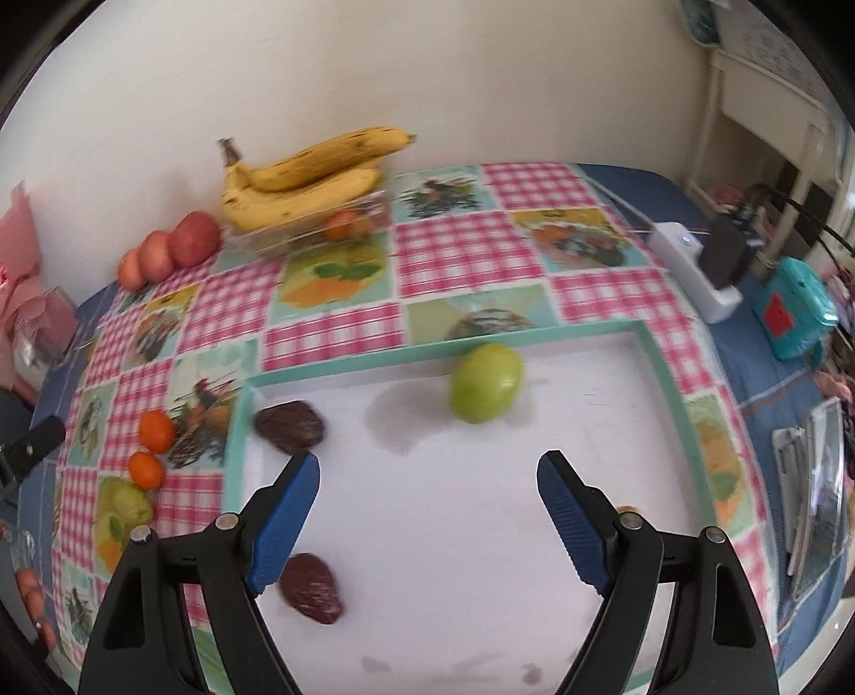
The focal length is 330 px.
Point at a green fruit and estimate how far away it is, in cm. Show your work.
Pixel: (487, 383)
Opposite edges: (464, 420), (507, 346)
Size in the image = sqrt((507 - 464)**2 + (420 - 346)**2) = 86 px
True size ~ 5.0 cm
Depth = focal length * true size / size in the image = 330 * 5.0 / 86 = 19.2 cm
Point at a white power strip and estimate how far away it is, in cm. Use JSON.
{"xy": [695, 268], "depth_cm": 22.3}
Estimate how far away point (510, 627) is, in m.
0.137
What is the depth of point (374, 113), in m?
0.322
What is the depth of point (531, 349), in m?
0.215
